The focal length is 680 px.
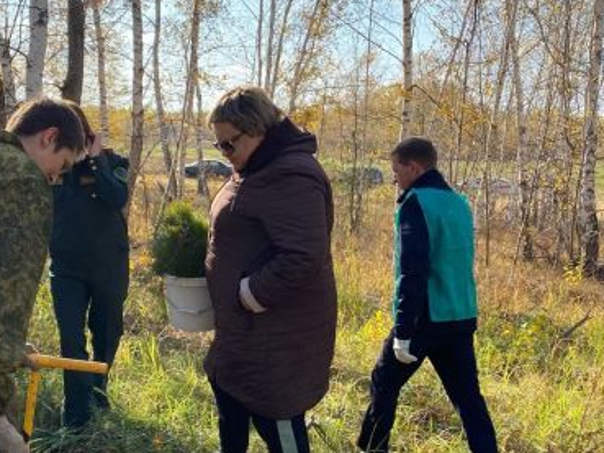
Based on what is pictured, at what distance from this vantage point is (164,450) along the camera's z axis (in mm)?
3590

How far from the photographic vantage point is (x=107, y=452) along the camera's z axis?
138 inches

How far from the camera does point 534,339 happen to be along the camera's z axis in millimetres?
6283

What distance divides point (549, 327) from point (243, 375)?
465cm

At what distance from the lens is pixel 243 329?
2713 millimetres

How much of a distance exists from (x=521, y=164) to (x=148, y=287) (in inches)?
332

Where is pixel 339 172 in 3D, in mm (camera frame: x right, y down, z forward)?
(910, -1281, 16968)

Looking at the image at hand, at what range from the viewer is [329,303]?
278cm

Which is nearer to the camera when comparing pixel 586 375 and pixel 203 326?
pixel 203 326

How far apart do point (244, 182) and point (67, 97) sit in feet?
11.3

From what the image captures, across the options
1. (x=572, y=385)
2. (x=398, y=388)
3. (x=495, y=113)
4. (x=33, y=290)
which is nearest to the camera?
(x=33, y=290)

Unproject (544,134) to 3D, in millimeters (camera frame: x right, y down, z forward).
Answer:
(4965, -1839, 14453)

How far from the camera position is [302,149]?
2.71 m

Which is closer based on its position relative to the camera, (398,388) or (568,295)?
(398,388)

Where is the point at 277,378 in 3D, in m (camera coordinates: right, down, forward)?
(-0.10, 0.61, 2.67)

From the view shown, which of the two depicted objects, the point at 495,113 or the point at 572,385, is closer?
the point at 572,385

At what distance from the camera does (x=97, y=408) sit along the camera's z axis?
387cm

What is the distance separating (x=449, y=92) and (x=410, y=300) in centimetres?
1096

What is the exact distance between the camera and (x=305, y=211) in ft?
8.54

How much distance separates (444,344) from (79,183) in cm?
215

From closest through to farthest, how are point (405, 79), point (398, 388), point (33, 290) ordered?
point (33, 290) < point (398, 388) < point (405, 79)

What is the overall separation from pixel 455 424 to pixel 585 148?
24.3ft

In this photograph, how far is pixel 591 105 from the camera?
33.2 ft
